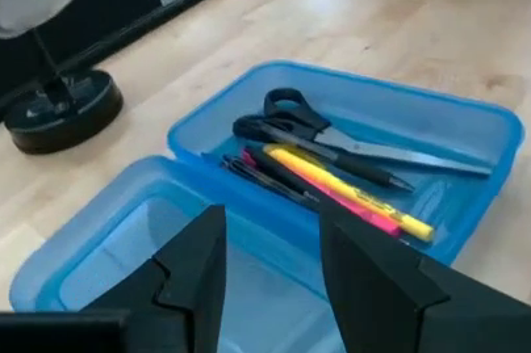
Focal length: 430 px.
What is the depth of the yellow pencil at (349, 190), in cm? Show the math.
True span: about 12.9 cm
Endpoints: (268, 145), (431, 237)
Span in pixels = sqrt((431 - 268)^2 + (237 - 145)^2) = 187 px
Depth = focal length * true span / span in pixels = 430 * 12.9 / 187 = 29.7 cm
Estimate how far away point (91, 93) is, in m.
0.46
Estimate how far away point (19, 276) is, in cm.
28.1
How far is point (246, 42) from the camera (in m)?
0.53
